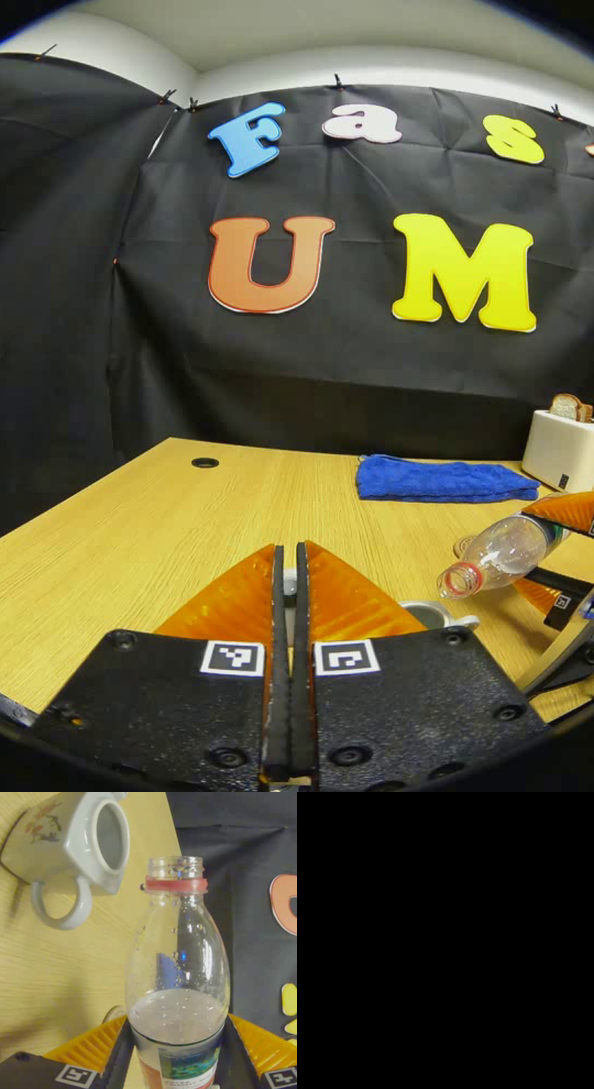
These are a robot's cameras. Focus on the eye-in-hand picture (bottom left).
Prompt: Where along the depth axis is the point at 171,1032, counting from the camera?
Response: Maybe 11.0cm.

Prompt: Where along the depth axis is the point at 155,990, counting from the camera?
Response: Maybe 10.9cm.

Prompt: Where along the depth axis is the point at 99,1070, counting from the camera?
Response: Maybe 8.4cm.

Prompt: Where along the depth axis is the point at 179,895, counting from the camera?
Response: Maybe 10.6cm.

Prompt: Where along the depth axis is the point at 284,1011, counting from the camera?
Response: Maybe 57.6cm.

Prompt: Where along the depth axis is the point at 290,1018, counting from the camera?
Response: Maybe 56.1cm.

